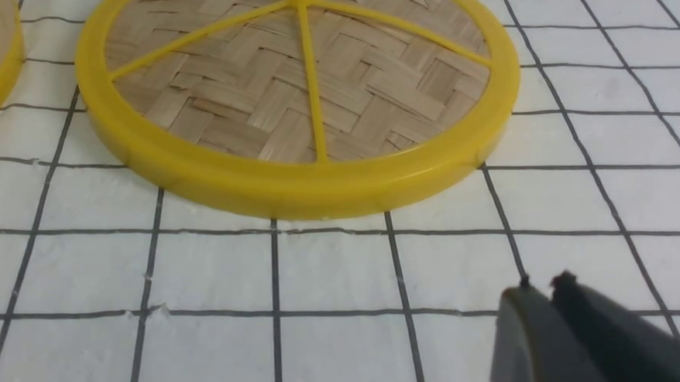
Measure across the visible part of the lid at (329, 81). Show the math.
Real size: about 21.1 cm
Edges: (78, 81), (519, 81)
Size in pixels = 519 - 78 = 441 px
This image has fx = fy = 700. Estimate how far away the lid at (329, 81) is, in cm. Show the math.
Distance from the camera = focal length * real size / size in pixels = 700 * 21.1 / 441 = 33.5 cm
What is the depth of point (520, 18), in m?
0.413
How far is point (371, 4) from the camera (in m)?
0.367
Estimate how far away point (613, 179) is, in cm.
31.6
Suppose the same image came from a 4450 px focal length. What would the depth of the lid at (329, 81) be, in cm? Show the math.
Distance from the camera = focal length * real size / size in pixels = 4450 * 21.1 / 441 = 212.9 cm
